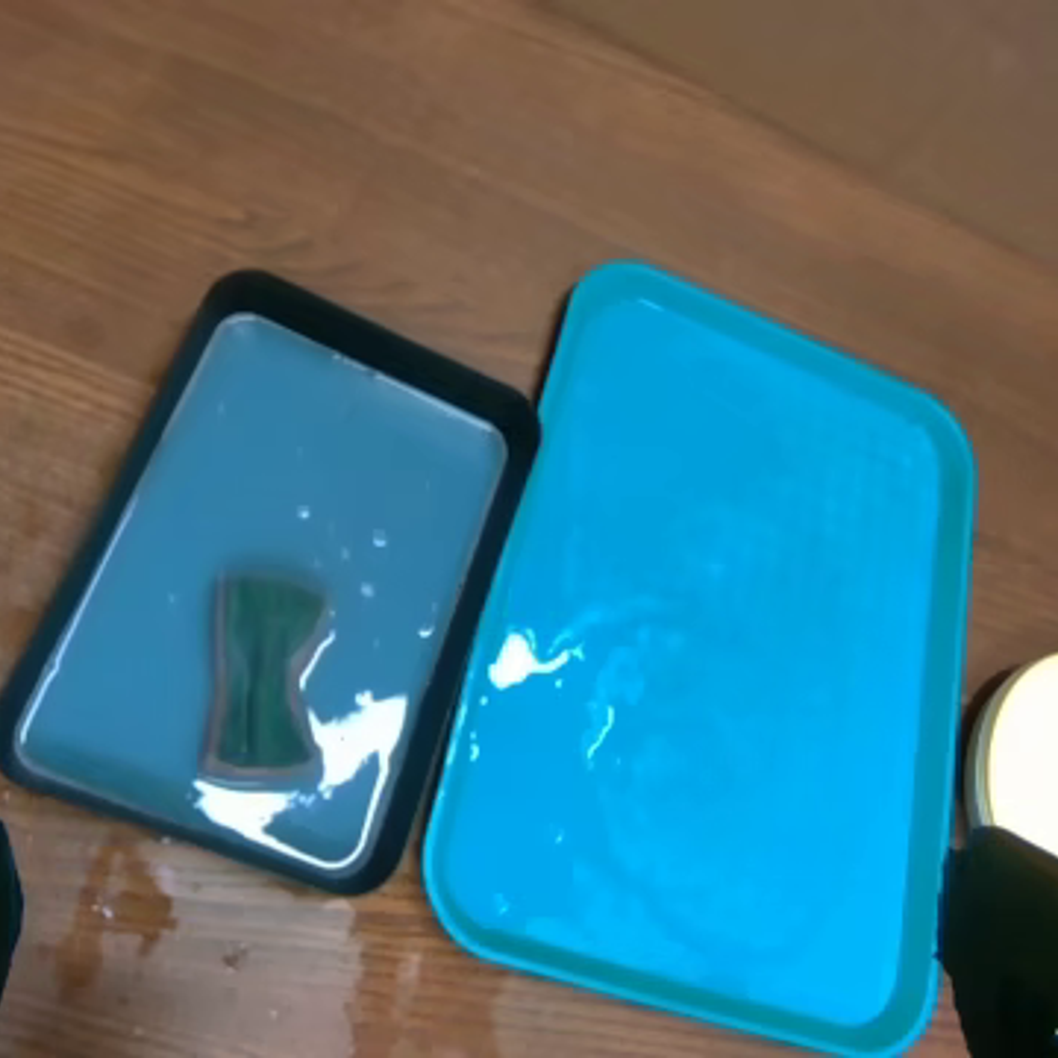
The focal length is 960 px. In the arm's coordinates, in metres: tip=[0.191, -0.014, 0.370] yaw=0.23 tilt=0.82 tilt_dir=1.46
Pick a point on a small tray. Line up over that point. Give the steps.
Small tray: pixel (227, 700)
Going straight down, the gripper lands at: (198, 840)
Gap right in the picture ≈ 0.008 m
Gap up in the picture ≈ 0.063 m
Picture right, in the arm's axes = (cos(yaw), sin(yaw)) = (cos(0.23), sin(0.23)) = (0.974, 0.228)
Picture up, in the arm's axes = (-sin(yaw), cos(yaw)) = (-0.228, 0.974)
Move = gap right × picture right + gap up × picture up = 0.008 × (0.974, 0.228) + 0.063 × (-0.228, 0.974) = (-0.007, 0.063) m
Goal = tip + move = (0.191, -0.014) + (-0.007, 0.063) = (0.184, 0.049) m
Distance to move = √((-0.007)² + 0.063²) = 0.063 m
Lined up before moving (within 0.02 m)? 0.063 ≥ 0.02, so no
